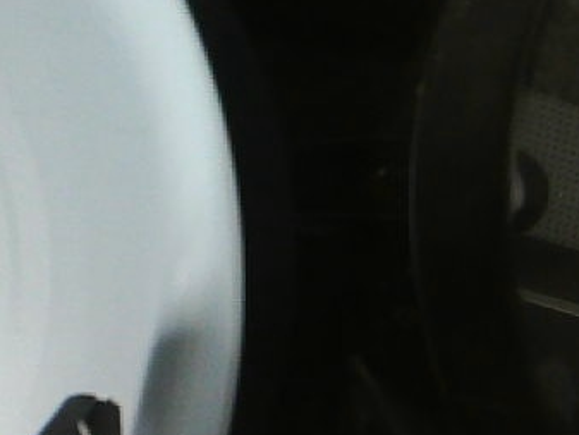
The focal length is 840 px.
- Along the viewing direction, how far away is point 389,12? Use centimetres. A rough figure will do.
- 13 cm.
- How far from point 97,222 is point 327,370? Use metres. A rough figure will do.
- 0.04 m.
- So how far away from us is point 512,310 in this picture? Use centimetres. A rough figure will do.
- 11 cm.
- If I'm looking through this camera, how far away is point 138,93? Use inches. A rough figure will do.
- 5 in.
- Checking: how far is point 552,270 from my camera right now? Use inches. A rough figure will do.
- 4 in.
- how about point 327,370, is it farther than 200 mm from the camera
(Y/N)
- N.
